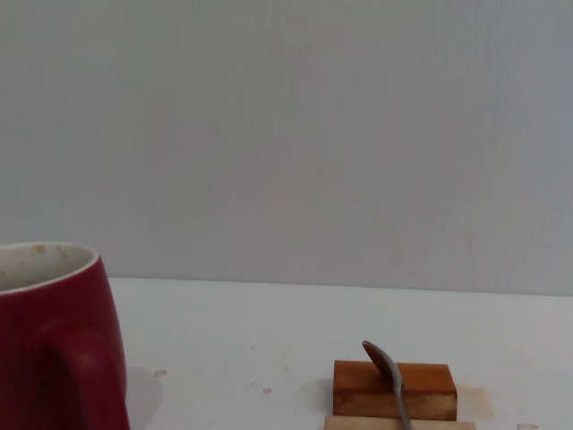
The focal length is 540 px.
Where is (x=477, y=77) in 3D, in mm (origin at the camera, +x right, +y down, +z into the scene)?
(135, -101, 399)

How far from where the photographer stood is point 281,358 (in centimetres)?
33.9

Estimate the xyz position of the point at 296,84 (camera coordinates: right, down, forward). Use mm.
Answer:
(3, -101, 418)

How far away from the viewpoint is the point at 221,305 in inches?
16.70

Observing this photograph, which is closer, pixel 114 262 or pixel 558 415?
pixel 558 415

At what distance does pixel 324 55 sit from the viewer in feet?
1.34

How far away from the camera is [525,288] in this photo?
43.7 centimetres

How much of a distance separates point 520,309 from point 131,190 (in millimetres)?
327

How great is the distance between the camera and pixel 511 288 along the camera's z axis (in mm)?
439

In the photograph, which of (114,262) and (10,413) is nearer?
(10,413)

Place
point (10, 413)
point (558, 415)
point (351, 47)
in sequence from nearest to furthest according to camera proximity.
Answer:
point (10, 413)
point (558, 415)
point (351, 47)

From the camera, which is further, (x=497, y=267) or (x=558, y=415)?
(x=497, y=267)

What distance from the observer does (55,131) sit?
1.506 feet

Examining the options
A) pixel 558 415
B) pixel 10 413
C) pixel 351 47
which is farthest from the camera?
pixel 351 47

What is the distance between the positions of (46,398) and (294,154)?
0.27 m

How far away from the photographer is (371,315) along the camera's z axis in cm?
40.1

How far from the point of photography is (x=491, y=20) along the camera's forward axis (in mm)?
386

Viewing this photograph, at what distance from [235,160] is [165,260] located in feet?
0.37

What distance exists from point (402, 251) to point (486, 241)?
6.5cm

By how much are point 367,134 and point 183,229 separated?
0.18m

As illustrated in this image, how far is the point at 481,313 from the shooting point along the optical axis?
40.4 centimetres

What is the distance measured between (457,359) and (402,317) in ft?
0.22

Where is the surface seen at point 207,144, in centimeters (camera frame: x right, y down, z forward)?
(-7.0, -5.8, 44.3)
